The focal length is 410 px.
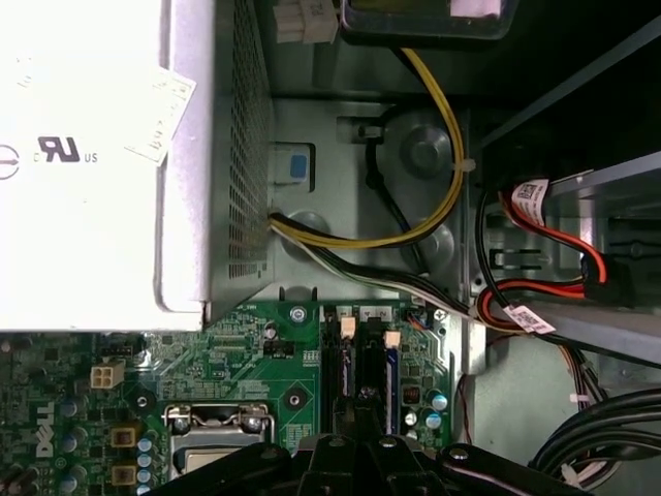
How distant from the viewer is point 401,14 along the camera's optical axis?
0.236 ft

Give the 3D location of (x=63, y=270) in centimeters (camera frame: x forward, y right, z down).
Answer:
(6.5, -4.3, 0.3)

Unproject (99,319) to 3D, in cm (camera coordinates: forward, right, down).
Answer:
(6.5, -3.7, 1.1)

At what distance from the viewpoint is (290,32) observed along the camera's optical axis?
133mm

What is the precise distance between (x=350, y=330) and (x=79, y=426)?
0.143 metres

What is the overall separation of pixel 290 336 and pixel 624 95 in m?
0.166

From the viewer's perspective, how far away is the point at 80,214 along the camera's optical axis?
0.065 metres

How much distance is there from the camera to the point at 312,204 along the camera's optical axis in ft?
0.727

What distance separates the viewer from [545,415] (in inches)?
9.23

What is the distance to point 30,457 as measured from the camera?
0.198 meters

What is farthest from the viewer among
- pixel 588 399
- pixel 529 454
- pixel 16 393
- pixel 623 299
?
pixel 529 454

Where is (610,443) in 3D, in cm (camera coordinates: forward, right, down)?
(15.6, 10.8, 7.4)

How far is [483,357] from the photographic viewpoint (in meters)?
0.220

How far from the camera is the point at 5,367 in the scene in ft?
0.649

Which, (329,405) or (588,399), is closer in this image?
(588,399)

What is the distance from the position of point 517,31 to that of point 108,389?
237 mm

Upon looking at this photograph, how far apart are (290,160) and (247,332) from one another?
0.093m

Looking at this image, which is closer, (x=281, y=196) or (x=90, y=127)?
(x=90, y=127)

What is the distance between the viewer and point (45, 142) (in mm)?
65

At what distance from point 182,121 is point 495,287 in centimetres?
13.2

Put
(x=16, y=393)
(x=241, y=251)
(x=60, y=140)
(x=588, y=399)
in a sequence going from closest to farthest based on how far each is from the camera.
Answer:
1. (x=60, y=140)
2. (x=241, y=251)
3. (x=588, y=399)
4. (x=16, y=393)

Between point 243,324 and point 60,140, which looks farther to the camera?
point 243,324

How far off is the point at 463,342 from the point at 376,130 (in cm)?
12.4
